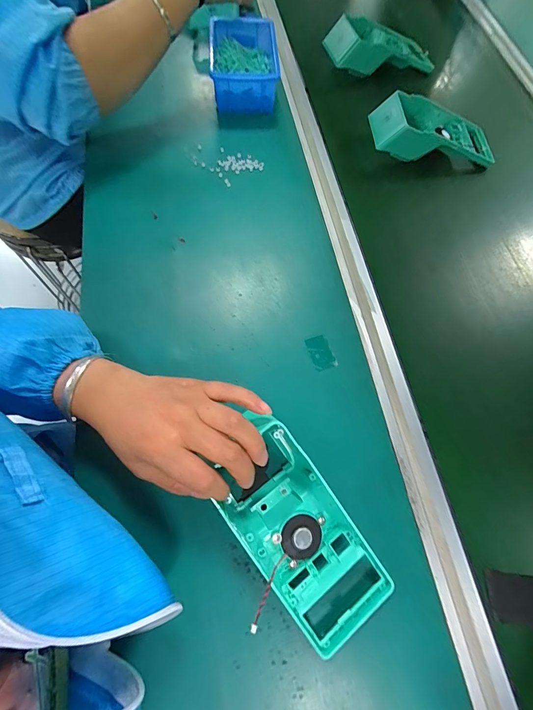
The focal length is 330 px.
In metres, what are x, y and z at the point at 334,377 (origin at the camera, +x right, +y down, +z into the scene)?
(0.073, 0.024, 0.353)

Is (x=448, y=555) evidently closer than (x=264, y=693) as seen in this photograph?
No

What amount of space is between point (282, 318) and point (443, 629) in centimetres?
31.4

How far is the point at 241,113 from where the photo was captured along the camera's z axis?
49.2 cm

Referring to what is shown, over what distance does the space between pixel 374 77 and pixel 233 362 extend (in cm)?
59.6

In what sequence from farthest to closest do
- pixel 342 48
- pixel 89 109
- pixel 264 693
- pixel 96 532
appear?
pixel 342 48, pixel 89 109, pixel 264 693, pixel 96 532

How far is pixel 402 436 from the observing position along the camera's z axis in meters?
0.34

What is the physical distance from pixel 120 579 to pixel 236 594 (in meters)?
0.12

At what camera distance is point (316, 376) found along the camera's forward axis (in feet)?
1.16

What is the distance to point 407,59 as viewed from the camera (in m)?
0.56

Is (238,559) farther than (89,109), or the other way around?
(89,109)

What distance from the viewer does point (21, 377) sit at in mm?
268

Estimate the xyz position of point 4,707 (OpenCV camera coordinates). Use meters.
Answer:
(-0.137, 0.184, 0.174)

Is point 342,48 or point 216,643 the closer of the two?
point 216,643

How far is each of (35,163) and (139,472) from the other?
0.58m

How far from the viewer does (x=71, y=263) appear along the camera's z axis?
0.76m

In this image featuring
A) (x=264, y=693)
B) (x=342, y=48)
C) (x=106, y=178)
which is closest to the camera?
(x=264, y=693)

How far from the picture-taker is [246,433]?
24.6 centimetres

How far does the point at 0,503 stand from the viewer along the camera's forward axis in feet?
0.61

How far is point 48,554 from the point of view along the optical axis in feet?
0.62

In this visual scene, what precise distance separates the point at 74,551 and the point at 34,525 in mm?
28

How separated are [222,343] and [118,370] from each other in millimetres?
112

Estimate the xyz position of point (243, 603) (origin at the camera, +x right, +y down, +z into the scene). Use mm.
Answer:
(-19, 205, 274)
